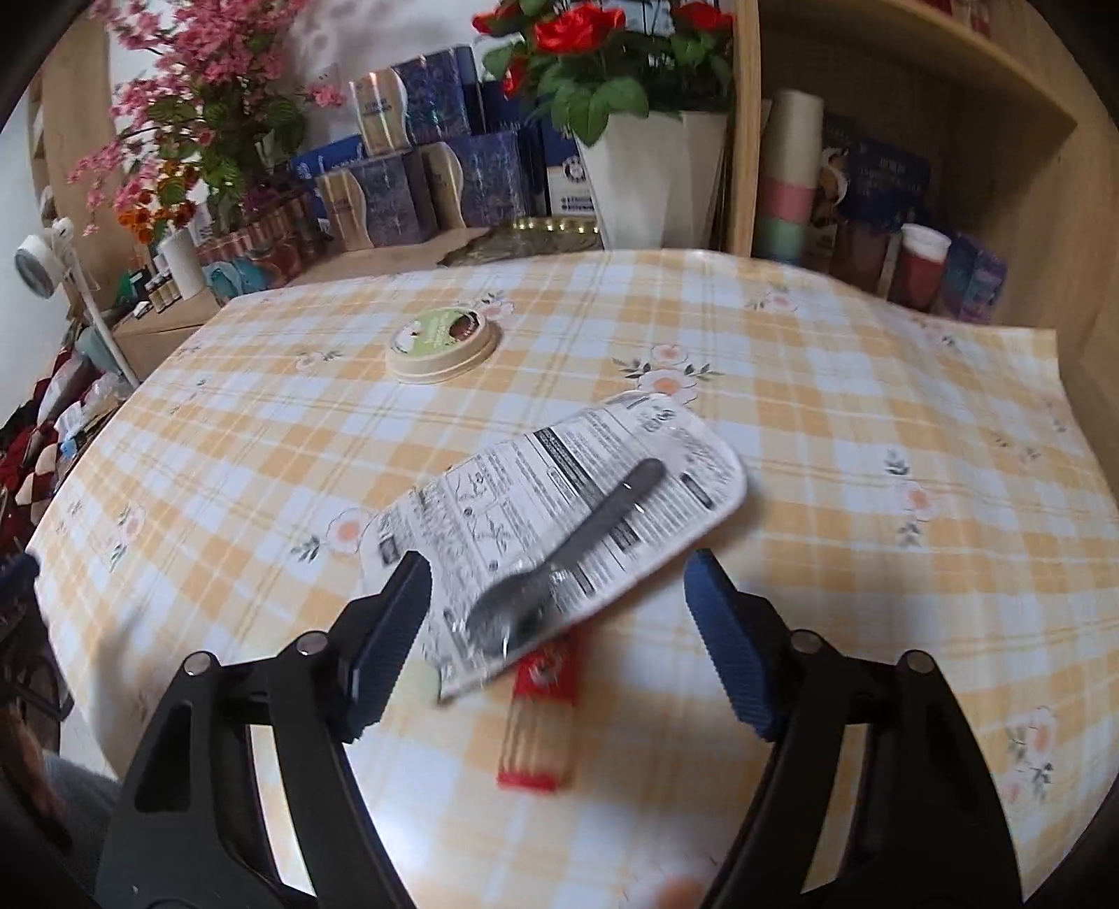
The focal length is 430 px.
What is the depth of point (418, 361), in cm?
28.8
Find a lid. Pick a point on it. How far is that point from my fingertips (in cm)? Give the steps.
Where the fingertips would meet: at (564, 567), depth ~ 12.9 cm
Lid: at (445, 342), depth ~ 29.8 cm
Forward = object depth - fingertip depth = 29.8 - 12.9 = 16.9 cm
Right of the fingertips ~ -8.5 cm
Down from the fingertips ~ -11.3 cm
Distance = sqrt(forward**2 + right**2 + down**2) = sqrt(16.9**2 + (-8.5)**2 + (-11.3)**2) = 22.0 cm
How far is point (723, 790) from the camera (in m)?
0.113
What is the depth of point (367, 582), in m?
0.182
